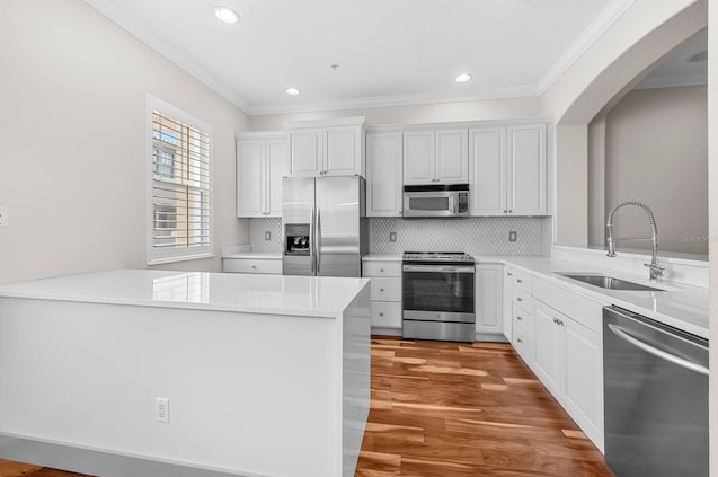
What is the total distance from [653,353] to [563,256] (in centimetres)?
234

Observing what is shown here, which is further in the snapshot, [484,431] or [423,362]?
[423,362]

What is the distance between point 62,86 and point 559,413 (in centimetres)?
388

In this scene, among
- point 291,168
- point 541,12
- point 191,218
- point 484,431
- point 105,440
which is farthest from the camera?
point 291,168

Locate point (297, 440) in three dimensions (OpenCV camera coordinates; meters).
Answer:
(-0.27, 0.89, 1.49)

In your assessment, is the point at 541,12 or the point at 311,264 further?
the point at 311,264

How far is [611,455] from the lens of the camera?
5.44 ft

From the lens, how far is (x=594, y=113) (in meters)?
3.37

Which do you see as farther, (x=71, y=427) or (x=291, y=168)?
(x=291, y=168)

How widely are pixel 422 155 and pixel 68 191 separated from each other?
10.7 feet

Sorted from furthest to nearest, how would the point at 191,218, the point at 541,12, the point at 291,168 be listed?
the point at 291,168 → the point at 191,218 → the point at 541,12

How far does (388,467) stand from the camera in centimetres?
175

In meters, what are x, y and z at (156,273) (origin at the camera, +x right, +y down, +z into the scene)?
(-1.42, 0.24, 2.37)

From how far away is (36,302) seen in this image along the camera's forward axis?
1756 millimetres

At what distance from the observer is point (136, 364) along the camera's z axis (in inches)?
65.0

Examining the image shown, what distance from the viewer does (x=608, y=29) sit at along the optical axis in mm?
2652

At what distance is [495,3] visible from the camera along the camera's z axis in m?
2.50

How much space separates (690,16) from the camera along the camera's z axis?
2.05 m

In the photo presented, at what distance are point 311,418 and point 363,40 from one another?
2.93 meters

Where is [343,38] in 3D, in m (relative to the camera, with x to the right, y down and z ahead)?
(-0.14, -1.74, 2.94)

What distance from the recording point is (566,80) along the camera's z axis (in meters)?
3.34

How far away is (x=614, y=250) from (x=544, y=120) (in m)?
1.78

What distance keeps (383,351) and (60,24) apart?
3512mm
